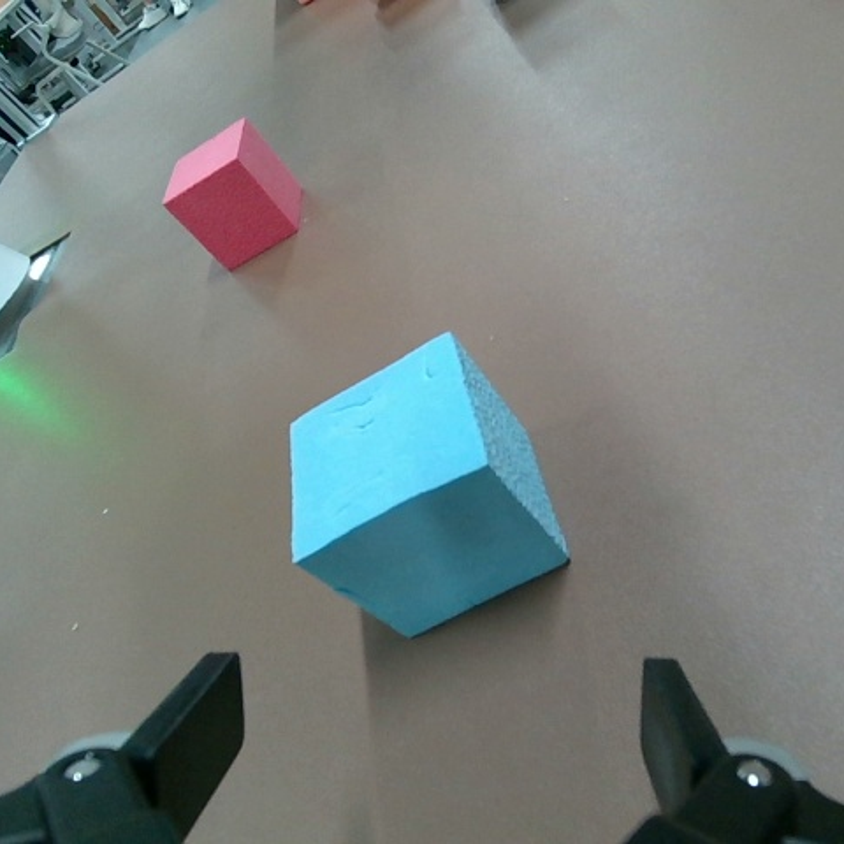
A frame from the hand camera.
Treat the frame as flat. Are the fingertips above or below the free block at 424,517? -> below
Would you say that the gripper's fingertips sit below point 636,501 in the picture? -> yes
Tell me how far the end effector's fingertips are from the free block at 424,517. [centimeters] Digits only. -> 4.3
